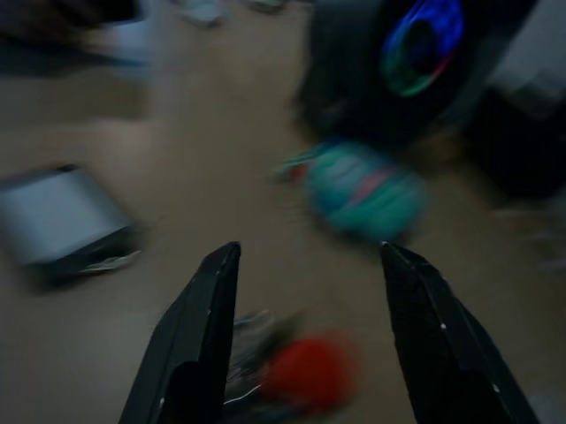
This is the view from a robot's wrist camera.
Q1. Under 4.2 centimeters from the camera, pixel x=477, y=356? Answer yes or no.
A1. No

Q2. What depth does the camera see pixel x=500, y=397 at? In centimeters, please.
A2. ~6.2 centimeters

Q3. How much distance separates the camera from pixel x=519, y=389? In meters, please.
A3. ~0.063 meters

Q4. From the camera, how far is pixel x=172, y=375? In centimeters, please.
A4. ~6.4 centimeters

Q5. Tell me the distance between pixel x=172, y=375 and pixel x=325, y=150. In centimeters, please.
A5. ~25.9 centimeters

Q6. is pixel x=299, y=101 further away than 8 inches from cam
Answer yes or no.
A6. Yes

